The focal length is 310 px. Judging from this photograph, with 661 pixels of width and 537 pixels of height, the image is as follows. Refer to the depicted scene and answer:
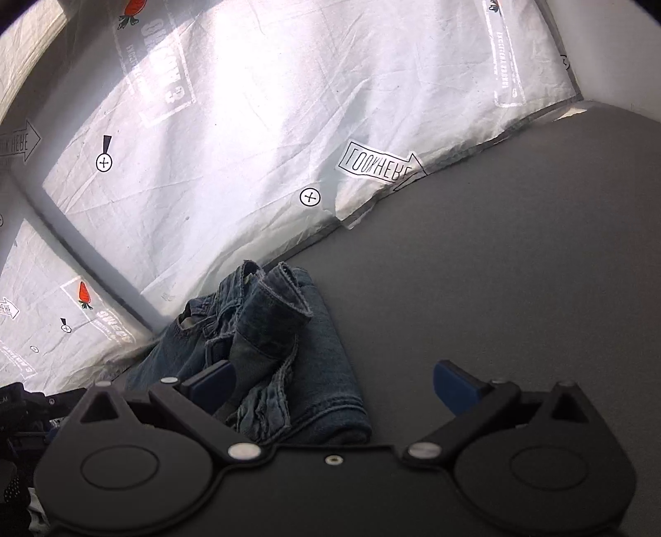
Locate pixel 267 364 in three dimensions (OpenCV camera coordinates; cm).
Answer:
(-4.8, 5.4, 20.5)

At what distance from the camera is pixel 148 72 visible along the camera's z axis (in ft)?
0.831

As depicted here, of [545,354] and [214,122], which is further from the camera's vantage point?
[214,122]

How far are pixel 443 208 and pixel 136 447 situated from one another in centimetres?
35.3

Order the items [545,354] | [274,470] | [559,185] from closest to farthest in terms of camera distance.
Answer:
[274,470]
[545,354]
[559,185]

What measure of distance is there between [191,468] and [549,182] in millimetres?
373

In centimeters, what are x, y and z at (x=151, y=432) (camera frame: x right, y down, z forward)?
(-4.2, 3.4, 5.5)

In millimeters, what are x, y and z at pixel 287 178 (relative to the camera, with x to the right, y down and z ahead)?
(-68, -153, 408)

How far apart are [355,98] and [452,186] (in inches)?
6.65

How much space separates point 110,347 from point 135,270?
25.3 centimetres

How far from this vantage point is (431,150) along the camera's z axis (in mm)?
395

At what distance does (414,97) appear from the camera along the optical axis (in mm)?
343

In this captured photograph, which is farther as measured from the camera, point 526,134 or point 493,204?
point 526,134

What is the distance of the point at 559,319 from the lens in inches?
6.68

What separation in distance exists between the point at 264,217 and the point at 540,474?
0.446 meters

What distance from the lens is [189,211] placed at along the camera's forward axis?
37.8cm

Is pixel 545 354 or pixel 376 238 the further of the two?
pixel 376 238

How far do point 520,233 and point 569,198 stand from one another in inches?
3.01

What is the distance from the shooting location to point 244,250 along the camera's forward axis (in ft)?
1.474

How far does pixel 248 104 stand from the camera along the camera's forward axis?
319 mm

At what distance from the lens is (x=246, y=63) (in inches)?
11.18

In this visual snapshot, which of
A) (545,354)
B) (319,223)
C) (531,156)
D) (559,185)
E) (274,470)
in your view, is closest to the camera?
(274,470)

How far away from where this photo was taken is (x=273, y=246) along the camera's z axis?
0.445m
